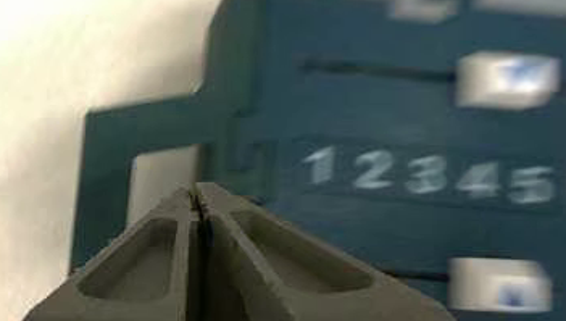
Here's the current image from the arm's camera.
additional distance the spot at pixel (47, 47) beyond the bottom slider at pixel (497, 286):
0.06m.
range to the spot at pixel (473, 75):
0.21m.
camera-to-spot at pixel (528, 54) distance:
0.22m.
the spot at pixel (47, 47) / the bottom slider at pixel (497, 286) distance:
0.19m.
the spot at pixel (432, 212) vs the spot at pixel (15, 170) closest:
The spot at pixel (432, 212).
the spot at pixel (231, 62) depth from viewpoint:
0.21m.
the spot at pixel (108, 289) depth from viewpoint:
0.09m.
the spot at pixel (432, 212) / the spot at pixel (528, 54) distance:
0.06m.
